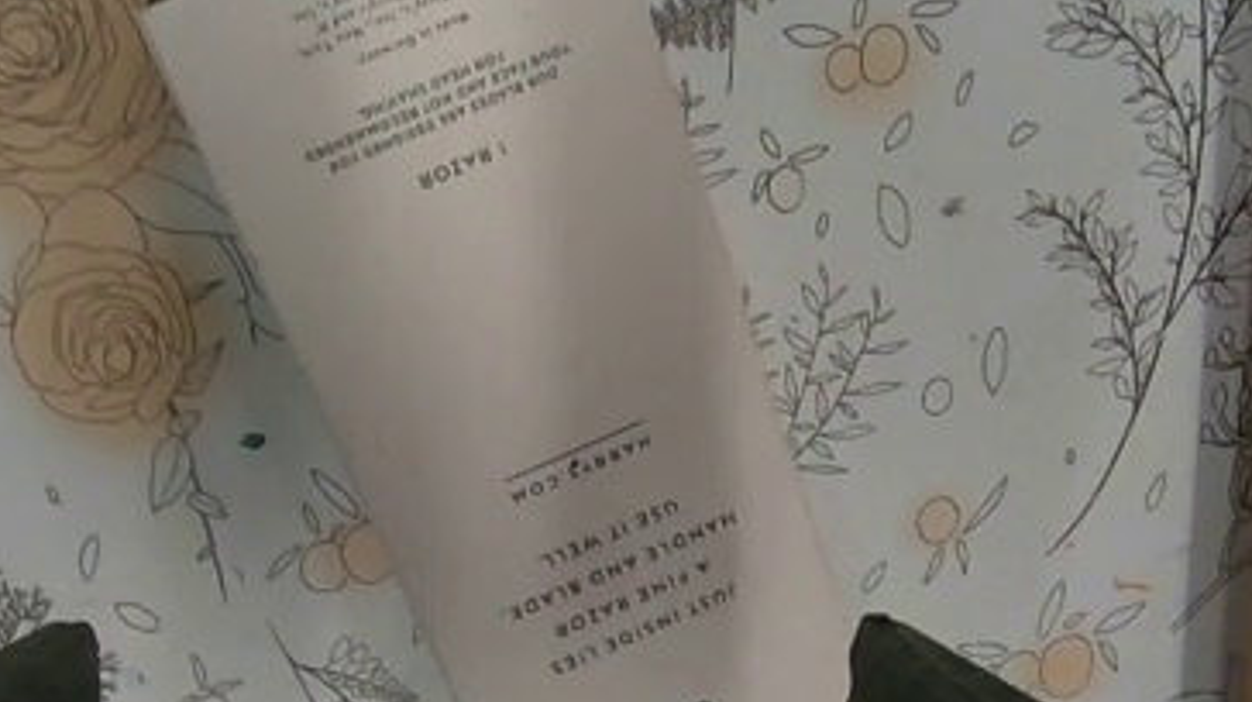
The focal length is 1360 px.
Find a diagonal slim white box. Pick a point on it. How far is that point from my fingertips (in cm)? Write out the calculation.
Where the fingertips would meet: at (473, 653), depth ≈ 14.9 cm
Diagonal slim white box: at (428, 101), depth ≈ 16.0 cm
Ahead = object depth - fingertip depth = 16.0 - 14.9 = 1.1 cm
Right of the fingertips ≈ -0.5 cm
Down from the fingertips ≈ -6.4 cm
Distance = √(ahead² + right² + down²) = √(1.1² + (-0.5)² + (-6.4)²) = 6.5 cm
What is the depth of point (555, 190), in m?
0.17
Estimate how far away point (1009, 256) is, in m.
0.22
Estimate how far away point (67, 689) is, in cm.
13.6
